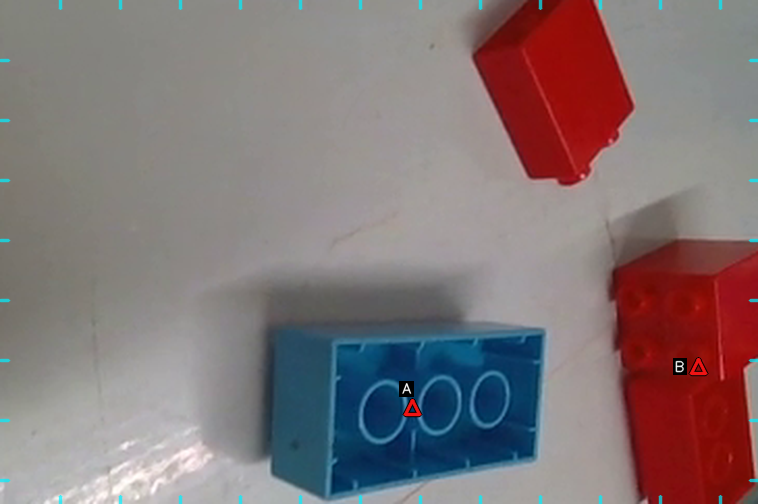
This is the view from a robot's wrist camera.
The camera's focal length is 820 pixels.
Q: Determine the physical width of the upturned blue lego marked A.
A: 0.032 meters
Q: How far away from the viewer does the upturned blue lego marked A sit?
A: 0.171 meters
